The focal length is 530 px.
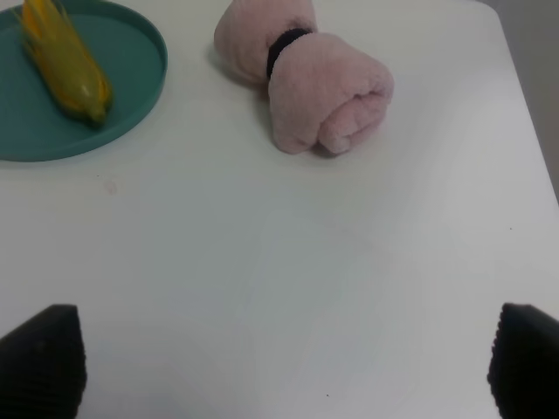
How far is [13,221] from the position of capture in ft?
1.420

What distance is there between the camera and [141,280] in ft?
1.332

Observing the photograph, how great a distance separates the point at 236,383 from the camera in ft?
1.201

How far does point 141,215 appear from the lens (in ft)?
1.461

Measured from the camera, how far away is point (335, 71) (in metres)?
0.421

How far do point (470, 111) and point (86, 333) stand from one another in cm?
40.8

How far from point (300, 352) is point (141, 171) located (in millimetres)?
213

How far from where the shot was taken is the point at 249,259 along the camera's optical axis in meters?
0.424

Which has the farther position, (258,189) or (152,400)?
(258,189)

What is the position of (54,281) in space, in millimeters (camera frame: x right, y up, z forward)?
(-170, -53, 402)

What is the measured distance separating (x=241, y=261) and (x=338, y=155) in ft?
0.469

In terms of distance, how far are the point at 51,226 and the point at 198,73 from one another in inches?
8.50

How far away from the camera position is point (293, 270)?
1.378 ft

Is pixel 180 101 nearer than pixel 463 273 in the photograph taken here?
No

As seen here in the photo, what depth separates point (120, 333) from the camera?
1.261ft

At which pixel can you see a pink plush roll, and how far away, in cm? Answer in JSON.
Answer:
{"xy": [306, 74], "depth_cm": 43.0}

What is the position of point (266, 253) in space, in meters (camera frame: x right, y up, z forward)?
(-0.012, -0.035, 0.428)
